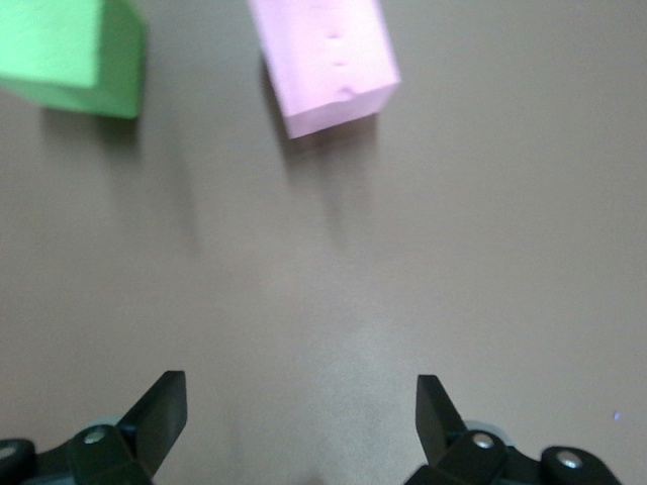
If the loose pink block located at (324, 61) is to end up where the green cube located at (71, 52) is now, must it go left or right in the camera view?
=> left
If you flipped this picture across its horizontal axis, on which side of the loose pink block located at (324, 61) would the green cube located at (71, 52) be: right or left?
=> left
